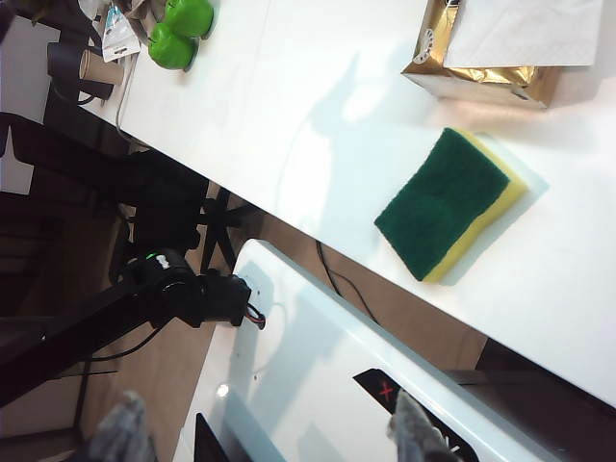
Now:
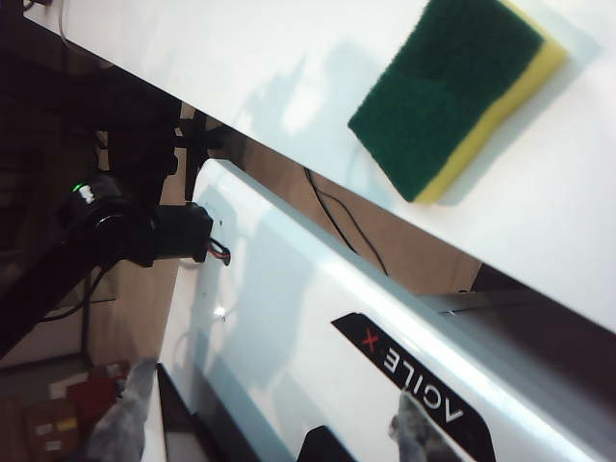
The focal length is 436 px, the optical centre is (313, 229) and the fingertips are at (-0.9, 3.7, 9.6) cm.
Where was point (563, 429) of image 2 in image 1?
[538, 461]
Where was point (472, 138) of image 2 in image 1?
[464, 238]
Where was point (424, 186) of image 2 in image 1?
[430, 270]
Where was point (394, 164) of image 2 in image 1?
[408, 252]
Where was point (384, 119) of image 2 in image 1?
[401, 221]
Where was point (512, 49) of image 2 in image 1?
[490, 182]
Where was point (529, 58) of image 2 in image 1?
[502, 188]
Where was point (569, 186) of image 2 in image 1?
[533, 275]
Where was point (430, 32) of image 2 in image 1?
[434, 166]
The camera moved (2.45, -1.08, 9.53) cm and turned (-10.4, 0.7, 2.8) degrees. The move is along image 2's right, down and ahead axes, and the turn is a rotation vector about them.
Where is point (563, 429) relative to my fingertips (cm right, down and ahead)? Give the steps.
In image 1: (538, 461)
Lens distortion: small
With the camera's turn undone = (538, 461) rotated by (10.4, -0.7, -2.8) degrees = (524, 357)
Parallax in y = 357 − 429 = -72 px
Pixels from centre = 357 − 229 = 128 px
Depth = (focal length × move down − pixels from centre × move ahead) ÷ parallax = (436 × (-1.08) − 128 × 9.53) ÷ (-72) = (-470.88 − 1219.84) ÷ (-72) = -1690.72 ÷ (-72) = 23.5 cm
Right of the camera = (x − centre x) × depth ÷ focal length = (563 − 313) × 23.5 ÷ 436 = 13.5 cm
Down from the camera = (y − centre y) × depth ÷ focal length = (429 − 229) × 23.5 ÷ 436 = 10.8 cm
From the fingertips = (right, down, depth) − fingertips = (13.5, 10.8, 23.5) − (-0.9, 3.7, 9.6) = (14.4, 7.1, 13.9) cm
If I closed now, would that point be between the fingertips? no
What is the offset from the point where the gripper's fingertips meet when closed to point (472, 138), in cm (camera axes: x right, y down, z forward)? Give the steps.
In image 1: (464, 238)
Lens distortion: small, but the parallax is too slight for a reliable depth
Estimated depth ≈ 22.4 cm
Right of the camera = (x − centre x) × depth ÷ focal length = (472 − 313) × 22.4 ÷ 436 = 8.2 cm
Down from the camera = (y − centre y) × depth ÷ focal length = (138 − 229) × 22.4 ÷ 436 = -4.7 cm
From the fingertips = (right, down, depth) − fingertips = (8.2, -4.7, 22.4) − (-0.9, 3.7, 9.6) = (9.1, -8.4, 12.8) cm
If I closed now, would that point be between the fingertips? no
